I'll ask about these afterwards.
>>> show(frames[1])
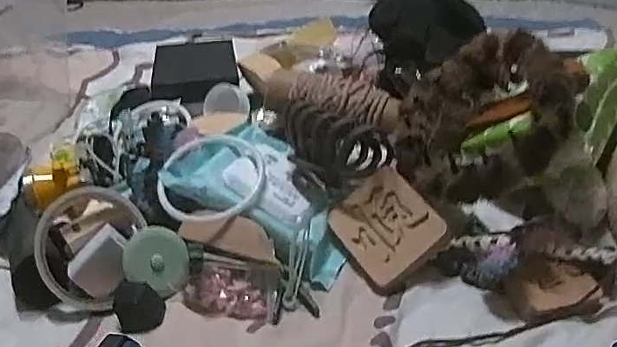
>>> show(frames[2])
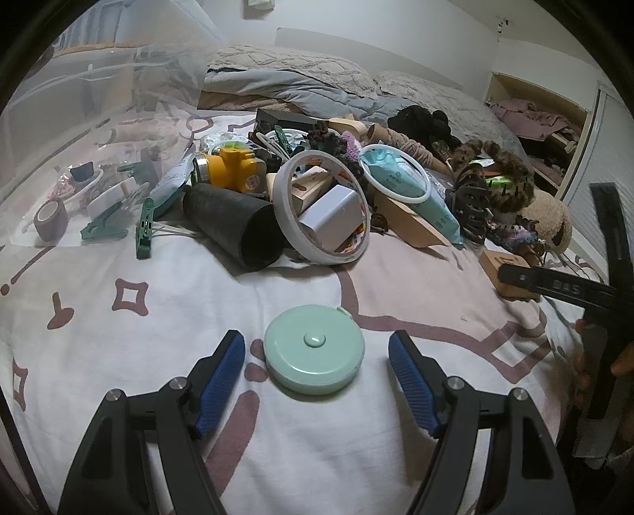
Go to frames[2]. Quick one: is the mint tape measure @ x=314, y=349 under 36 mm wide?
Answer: no
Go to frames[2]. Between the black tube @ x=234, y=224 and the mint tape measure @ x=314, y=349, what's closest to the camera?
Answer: the mint tape measure
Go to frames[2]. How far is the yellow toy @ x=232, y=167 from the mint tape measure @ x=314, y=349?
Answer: about 200 mm
